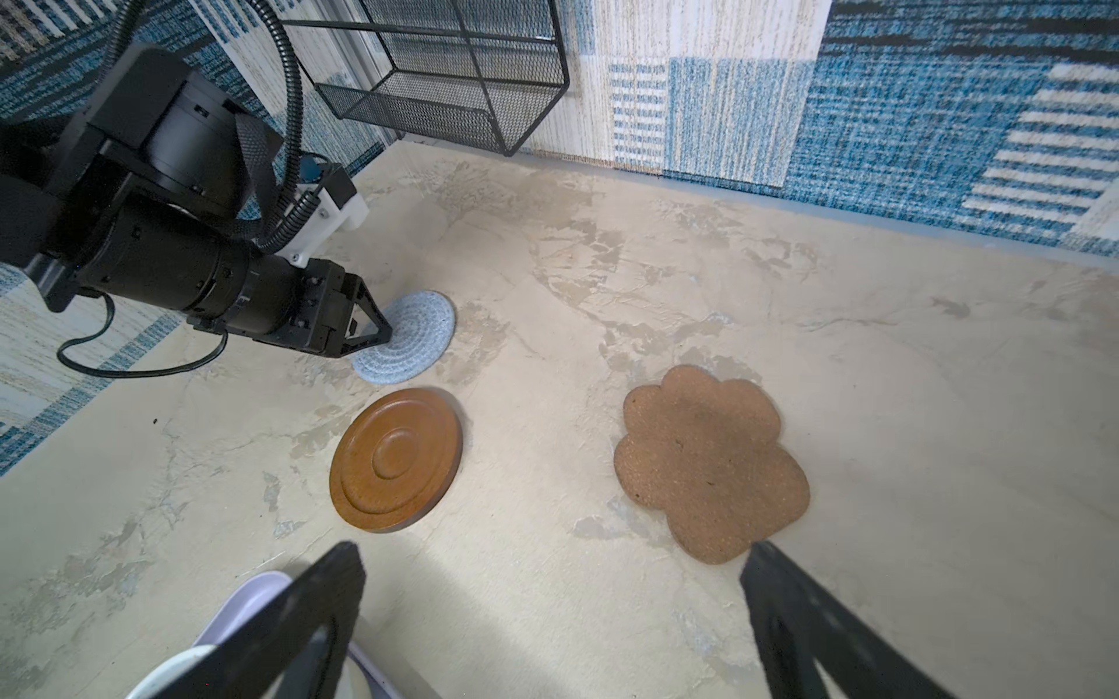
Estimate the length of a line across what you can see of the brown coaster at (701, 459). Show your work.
Real size: about 11.1 cm
Edge pixels: (635, 500), (779, 420)
Size in the image = sqrt((779 - 635)^2 + (500 - 420)^2) = 165 px
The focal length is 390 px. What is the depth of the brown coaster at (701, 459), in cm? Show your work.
Distance = focal length * real size / size in the image = 390 * 11.1 / 165 = 26.2 cm
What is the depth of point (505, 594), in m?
0.25
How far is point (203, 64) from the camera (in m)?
0.50
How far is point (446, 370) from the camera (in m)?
0.36
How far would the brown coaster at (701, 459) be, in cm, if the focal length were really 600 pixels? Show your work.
Distance = focal length * real size / size in the image = 600 * 11.1 / 165 = 40.4 cm
